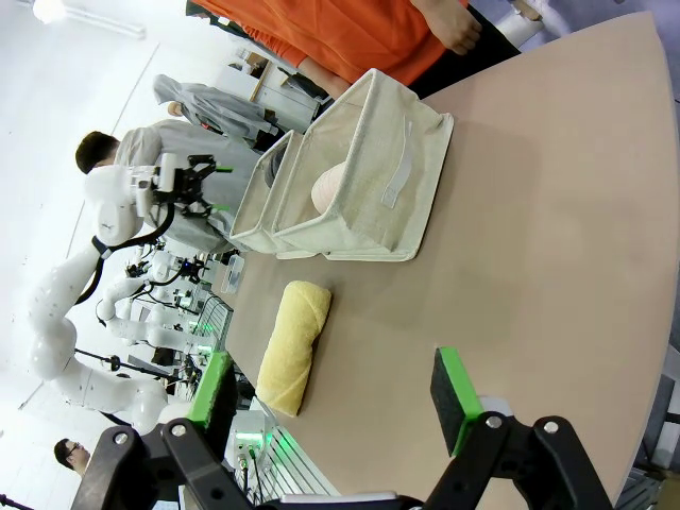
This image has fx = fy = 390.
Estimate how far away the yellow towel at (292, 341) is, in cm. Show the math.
Real size ≈ 21.1 cm
Opposite edges: (273, 408), (310, 284)
Apparent size = √((310 − 273)² + (408 − 284)²) = 129 px
Distance from the camera = focal length × real size ÷ apparent size = 390 × 21.1 ÷ 129 = 63.8 cm
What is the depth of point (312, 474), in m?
0.780
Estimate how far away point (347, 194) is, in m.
0.422
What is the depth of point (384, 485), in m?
0.386
